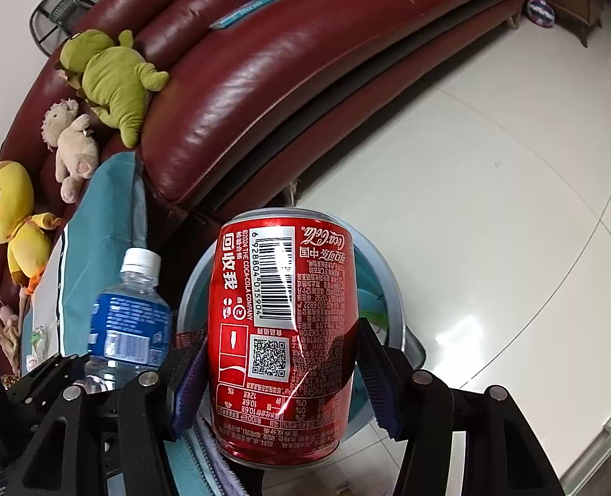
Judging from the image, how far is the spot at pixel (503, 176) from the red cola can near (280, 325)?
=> I get 74.2 cm.
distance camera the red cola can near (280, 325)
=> 8.6 cm, roughly.
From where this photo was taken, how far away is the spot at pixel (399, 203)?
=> The camera is 67.6 cm from the spot at pixel (399, 203).
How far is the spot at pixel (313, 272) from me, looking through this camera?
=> About 9.3 cm from the camera.
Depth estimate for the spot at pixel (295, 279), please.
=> Around 9.0 cm.
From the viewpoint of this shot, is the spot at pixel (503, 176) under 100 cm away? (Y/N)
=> Y.
